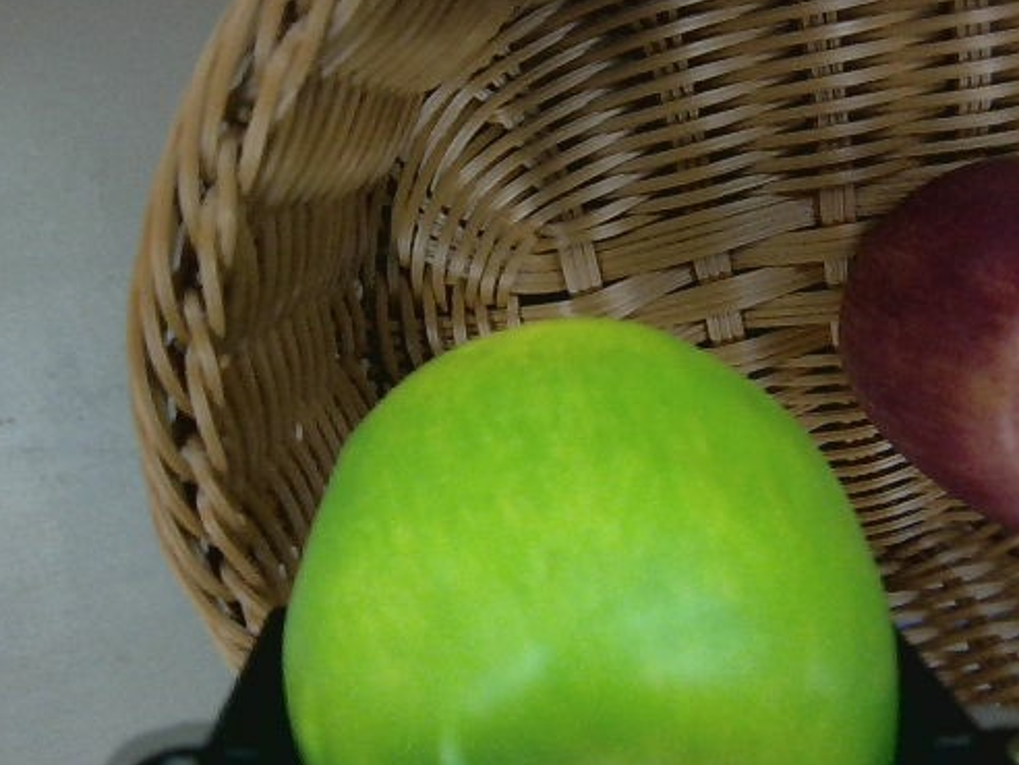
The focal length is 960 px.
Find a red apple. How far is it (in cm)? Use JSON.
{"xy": [999, 297], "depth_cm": 18.7}
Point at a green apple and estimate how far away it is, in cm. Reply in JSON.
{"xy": [589, 567], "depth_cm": 11.7}
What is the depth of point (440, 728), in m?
0.114
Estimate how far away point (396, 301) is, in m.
0.232
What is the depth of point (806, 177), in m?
0.227
